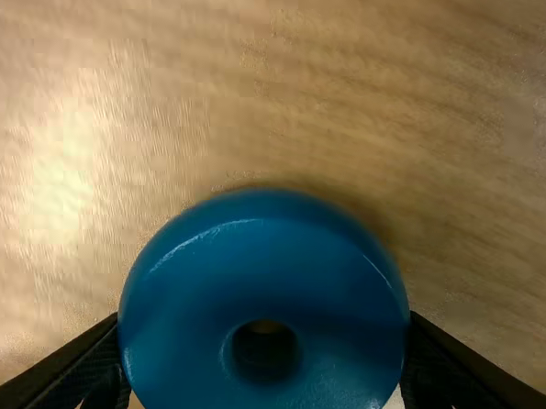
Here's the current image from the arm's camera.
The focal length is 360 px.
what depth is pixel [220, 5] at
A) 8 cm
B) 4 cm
A)
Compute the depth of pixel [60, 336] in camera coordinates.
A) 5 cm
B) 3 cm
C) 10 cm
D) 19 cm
C)
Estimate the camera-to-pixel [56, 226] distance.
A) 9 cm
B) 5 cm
A)
